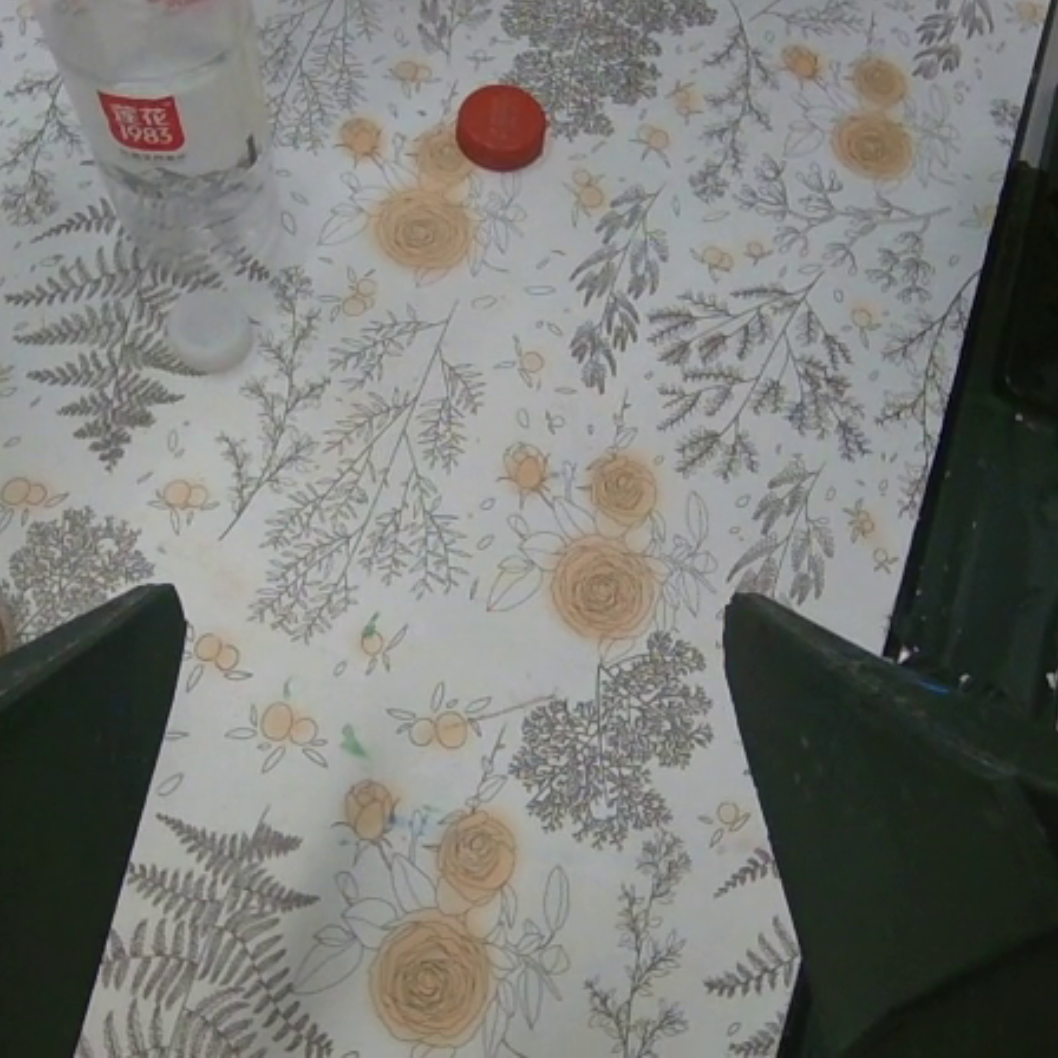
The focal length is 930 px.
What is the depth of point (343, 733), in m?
0.325
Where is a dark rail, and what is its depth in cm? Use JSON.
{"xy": [1045, 397], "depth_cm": 39.1}
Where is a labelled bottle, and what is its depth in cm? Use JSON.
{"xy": [171, 126], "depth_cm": 29.8}
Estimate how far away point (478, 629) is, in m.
0.342
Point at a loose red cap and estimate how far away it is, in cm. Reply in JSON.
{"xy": [501, 128], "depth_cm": 40.8}
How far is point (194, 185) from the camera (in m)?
0.328
